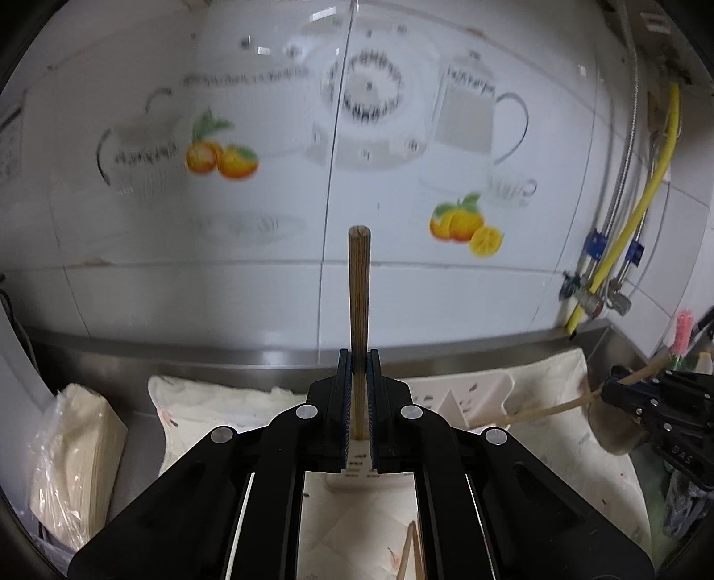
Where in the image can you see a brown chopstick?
(358, 290)

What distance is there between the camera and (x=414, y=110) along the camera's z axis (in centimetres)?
19.8

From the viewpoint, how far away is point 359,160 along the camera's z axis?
0.214 metres

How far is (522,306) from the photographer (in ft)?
1.158

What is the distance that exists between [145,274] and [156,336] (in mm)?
84

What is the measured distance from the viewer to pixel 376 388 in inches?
3.56

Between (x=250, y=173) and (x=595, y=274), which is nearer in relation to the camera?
(x=250, y=173)

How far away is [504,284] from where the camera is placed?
322mm

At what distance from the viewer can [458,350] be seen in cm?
34.1

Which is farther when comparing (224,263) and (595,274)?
(595,274)

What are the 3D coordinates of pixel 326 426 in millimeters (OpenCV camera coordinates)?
(-10, 40, 72)

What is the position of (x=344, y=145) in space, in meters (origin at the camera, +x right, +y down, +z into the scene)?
(-0.013, -0.118, 0.205)

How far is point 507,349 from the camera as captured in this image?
0.355m

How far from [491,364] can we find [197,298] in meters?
0.390

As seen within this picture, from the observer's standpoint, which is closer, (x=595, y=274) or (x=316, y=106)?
(x=316, y=106)

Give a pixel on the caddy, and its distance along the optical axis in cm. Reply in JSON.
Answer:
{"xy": [455, 397], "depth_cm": 26.8}

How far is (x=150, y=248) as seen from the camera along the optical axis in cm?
20.9

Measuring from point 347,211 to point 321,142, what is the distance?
65 mm

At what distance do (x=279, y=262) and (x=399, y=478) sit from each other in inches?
10.14
